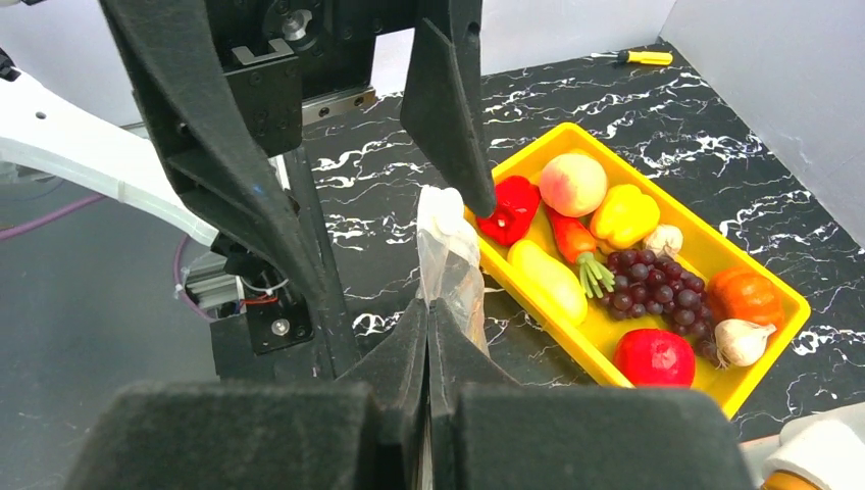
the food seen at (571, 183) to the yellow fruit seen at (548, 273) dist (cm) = 10.9
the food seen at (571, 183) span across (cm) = 7.6
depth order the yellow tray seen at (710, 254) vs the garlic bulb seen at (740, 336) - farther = yellow tray
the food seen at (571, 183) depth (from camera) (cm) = 51.8
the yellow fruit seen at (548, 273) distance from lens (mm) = 508
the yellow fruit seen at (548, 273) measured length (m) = 0.113
